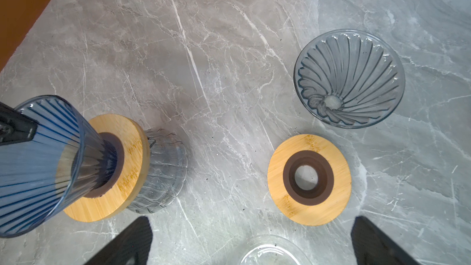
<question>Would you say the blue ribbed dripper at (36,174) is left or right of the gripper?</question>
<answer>left</answer>
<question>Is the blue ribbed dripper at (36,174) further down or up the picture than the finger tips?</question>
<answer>up</answer>
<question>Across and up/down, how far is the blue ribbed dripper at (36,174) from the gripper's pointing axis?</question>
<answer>left by 189 mm / down by 36 mm</answer>
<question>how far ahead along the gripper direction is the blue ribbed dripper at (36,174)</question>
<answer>72 mm</answer>
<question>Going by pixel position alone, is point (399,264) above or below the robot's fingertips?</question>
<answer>below</answer>
